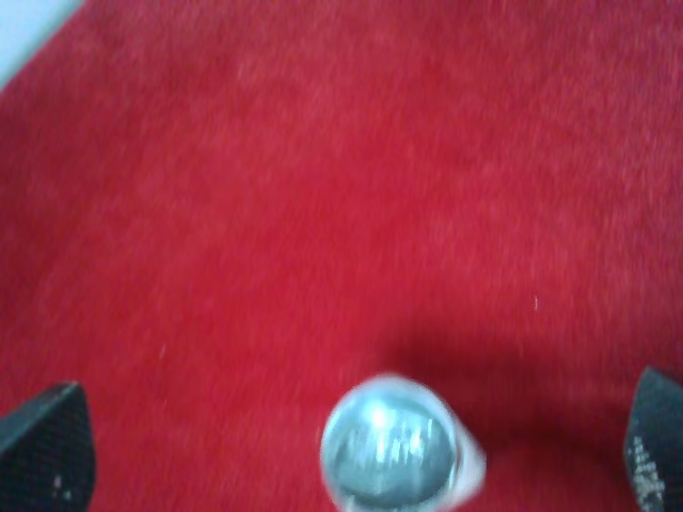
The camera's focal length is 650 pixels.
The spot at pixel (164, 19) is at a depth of 295 millimetres.
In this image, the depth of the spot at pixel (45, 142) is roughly 285 millimetres.
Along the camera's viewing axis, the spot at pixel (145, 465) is 233 millimetres out.
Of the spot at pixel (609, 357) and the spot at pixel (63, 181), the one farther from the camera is the spot at pixel (63, 181).
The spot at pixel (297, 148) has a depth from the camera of 263 millimetres.
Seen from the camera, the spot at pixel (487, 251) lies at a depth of 236 millimetres.
